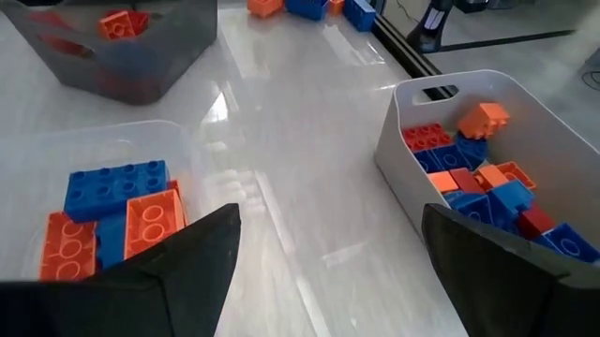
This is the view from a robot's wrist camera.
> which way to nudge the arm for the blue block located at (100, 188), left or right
Left, that's it.
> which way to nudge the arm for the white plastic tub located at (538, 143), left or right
Right, that's it.
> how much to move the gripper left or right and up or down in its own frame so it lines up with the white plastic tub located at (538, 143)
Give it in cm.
It's 21.0 cm to the right and 2.0 cm down.
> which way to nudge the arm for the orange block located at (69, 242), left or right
Left, that's it.
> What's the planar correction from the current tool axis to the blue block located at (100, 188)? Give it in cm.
The alignment correction needed for the blue block located at (100, 188) in the gripper frame is 15.1 cm to the left and 3.1 cm down.
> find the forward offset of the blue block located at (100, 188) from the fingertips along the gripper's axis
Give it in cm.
Approx. 9.7 cm.
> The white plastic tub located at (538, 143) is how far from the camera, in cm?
About 28.0 cm.
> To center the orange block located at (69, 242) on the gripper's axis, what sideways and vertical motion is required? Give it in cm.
The alignment correction needed for the orange block located at (69, 242) in the end effector's frame is 16.8 cm to the left and 6.3 cm down.
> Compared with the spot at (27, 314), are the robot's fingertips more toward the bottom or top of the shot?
The robot's fingertips are nearer the top of the shot than the spot at (27, 314).
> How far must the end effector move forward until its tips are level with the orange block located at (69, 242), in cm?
7.9 cm ahead.
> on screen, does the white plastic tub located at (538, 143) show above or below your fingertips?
The white plastic tub located at (538, 143) appears above the fingertips in the 2D image.
